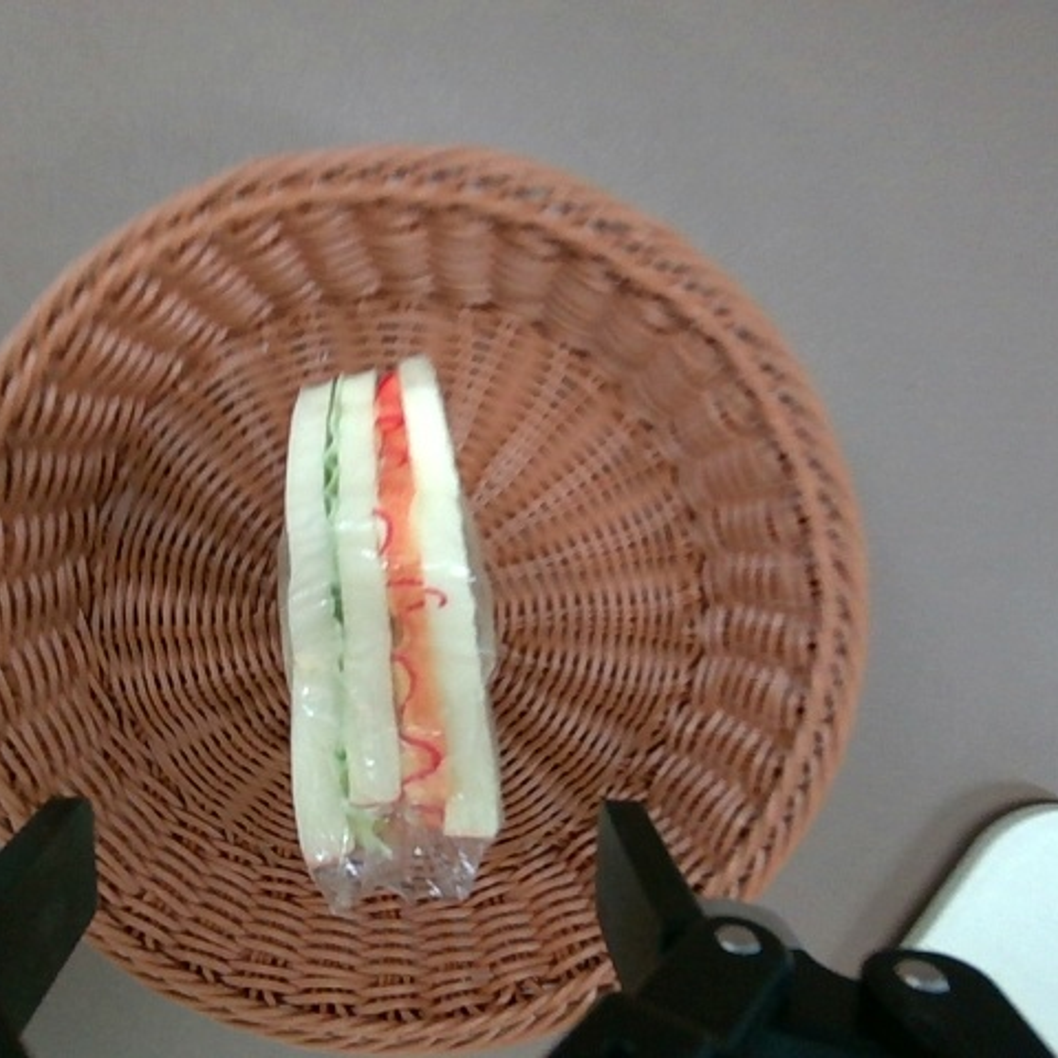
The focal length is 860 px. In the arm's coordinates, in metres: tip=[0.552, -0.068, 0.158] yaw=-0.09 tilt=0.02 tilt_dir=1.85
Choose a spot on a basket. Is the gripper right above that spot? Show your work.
Basket: at (102, 594)
Spot straight below the gripper: (364, 743)
Gap right in the picture ≈ -0.101 m
Gap up in the picture ≈ 0.013 m
Picture right, in the arm's axes = (cos(yaw), sin(yaw)) = (cos(-0.09), sin(-0.09)) = (0.996, -0.090)
Picture up, in the arm's axes = (-sin(yaw), cos(yaw)) = (0.090, 0.996)
Move = gap right × picture right + gap up × picture up = -0.101 × (0.996, -0.090) + 0.013 × (0.090, 0.996) = (-0.099, 0.022) m
Target = tip + move = (0.552, -0.068) + (-0.099, 0.022) = (0.453, -0.046) m
Distance to move = √((-0.099)² + 0.022²) = 0.101 m
Lined up (within 0.02 m)? 0.101 ≥ 0.02, so no
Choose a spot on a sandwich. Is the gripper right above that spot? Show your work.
Sandwich: at (382, 631)
Spot straight below the gripper: (364, 743)
Gap right in the picture ≈ 0.004 m
Gap up in the picture ≈ 0.021 m
Picture right, in the arm's axes = (cos(yaw), sin(yaw)) = (cos(-0.09), sin(-0.09)) = (0.996, -0.090)
Picture up, in the arm's axes = (-sin(yaw), cos(yaw)) = (0.090, 0.996)
Move = gap right × picture right + gap up × picture up = 0.004 × (0.996, -0.090) + 0.021 × (0.090, 0.996) = (0.006, 0.021) m
Target = tip + move = (0.552, -0.068) + (0.006, 0.021) = (0.558, -0.047) m
Distance to move = √(0.006² + 0.021²) = 0.022 m
Lined up (within 0.02 m)? 0.022 ≥ 0.02, so no
